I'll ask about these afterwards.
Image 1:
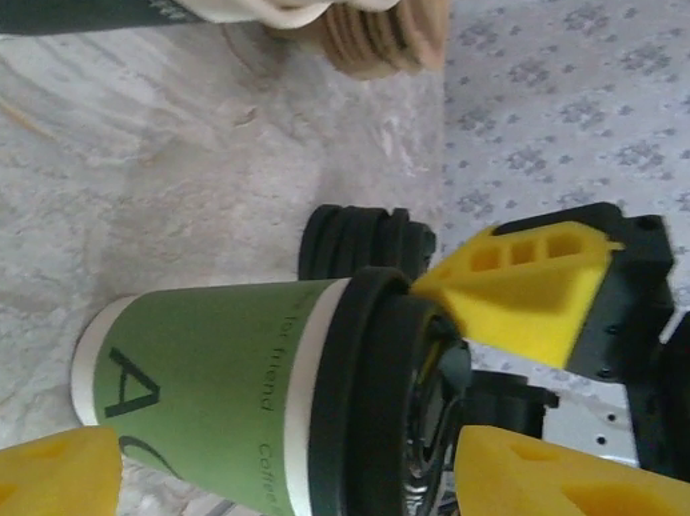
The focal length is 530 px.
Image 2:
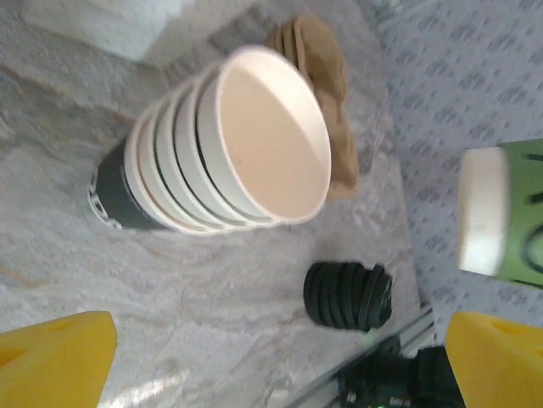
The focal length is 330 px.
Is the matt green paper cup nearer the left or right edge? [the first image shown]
left

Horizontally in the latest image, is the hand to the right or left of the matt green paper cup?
left

